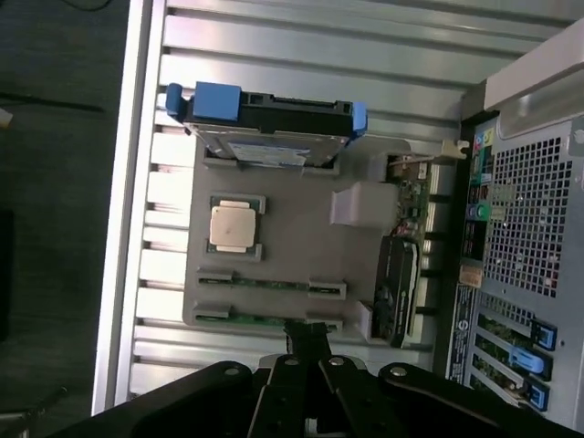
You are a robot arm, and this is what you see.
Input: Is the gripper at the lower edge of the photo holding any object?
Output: No, the gripper does not appear to be holding any object.
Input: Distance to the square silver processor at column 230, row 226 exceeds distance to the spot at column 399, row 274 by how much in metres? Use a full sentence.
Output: How much farther the square silver processor at column 230, row 226 is than the spot at column 399, row 274 from the camera: 0.051 m.
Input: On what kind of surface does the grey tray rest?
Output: The grey tray rests on a ridged, silvery metal surface.
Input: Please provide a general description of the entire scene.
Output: The photo shows a top-down view of computer components, including a square processor, a drive in a holder with blue ends and narrow green circuit boards, set out on a grey tray. An open computer case with a perforated metal panel stands on the right, and a dark floor is visible on the left. Part of a black gripper enters from the bottom.
